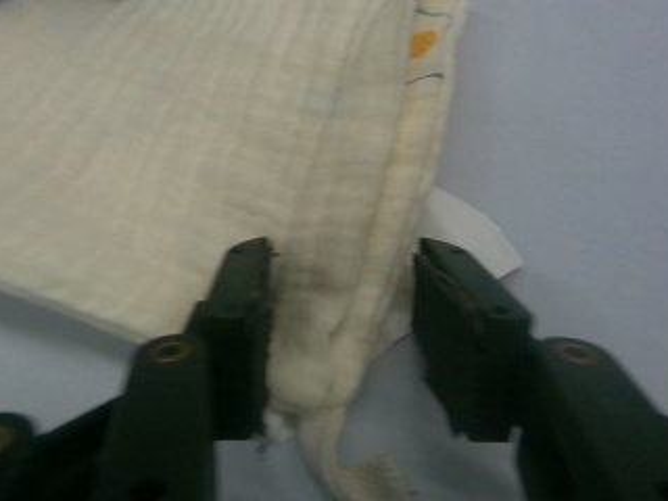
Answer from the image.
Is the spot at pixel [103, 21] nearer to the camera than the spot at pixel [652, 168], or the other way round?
spot at pixel [652, 168]
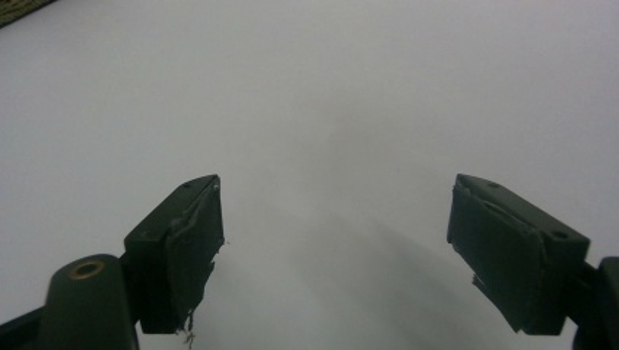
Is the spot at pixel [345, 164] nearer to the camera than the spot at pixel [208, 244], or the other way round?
spot at pixel [208, 244]
